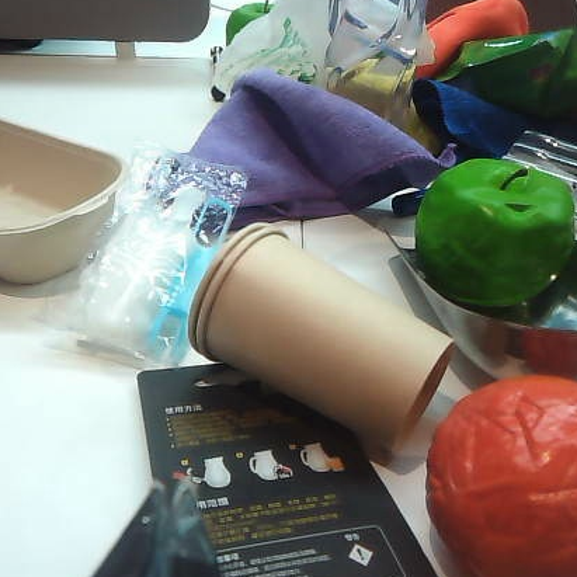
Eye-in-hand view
Query: If you tore the picture into two strips with a vertical tear separating the green plastic apple @ (493, 230) from the paper cup @ (325, 334), which strip would the green plastic apple @ (493, 230) be on, the right or left strip?
Result: right
Query: If the robot grabbed the green plastic apple @ (493, 230) when it meant to grab the black instruction card @ (273, 485), did it err to the left or right?
Result: right
Query: If the right side of the image is trimmed away right up to the gripper, is the paper cup @ (325, 334) removed?
Result: yes
